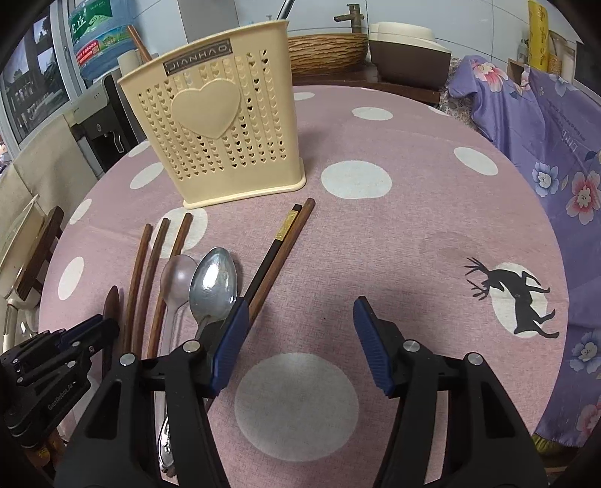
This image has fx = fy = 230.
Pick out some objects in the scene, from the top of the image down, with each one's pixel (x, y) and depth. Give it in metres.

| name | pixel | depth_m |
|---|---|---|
| brown wicker basket | [325, 53] | 0.495 |
| cream plastic basket | [217, 111] | 0.150 |
| black chopstick | [269, 257] | 0.169 |
| metal spoon | [213, 291] | 0.147 |
| wooden chopstick | [257, 301] | 0.148 |
| wooden chopstick | [138, 330] | 0.141 |
| wooden chopstick | [126, 330] | 0.139 |
| wooden chopstick | [156, 332] | 0.140 |

